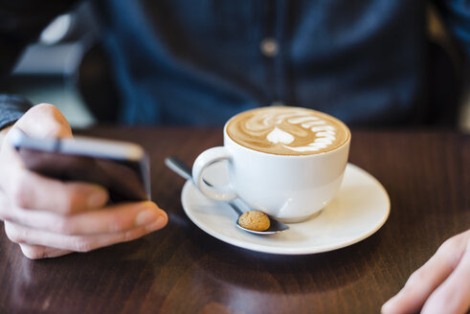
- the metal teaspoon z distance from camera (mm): 527
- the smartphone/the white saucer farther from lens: white saucer
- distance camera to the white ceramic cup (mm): 478
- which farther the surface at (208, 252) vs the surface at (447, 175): surface at (447, 175)
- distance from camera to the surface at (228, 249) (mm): 477
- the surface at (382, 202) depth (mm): 522
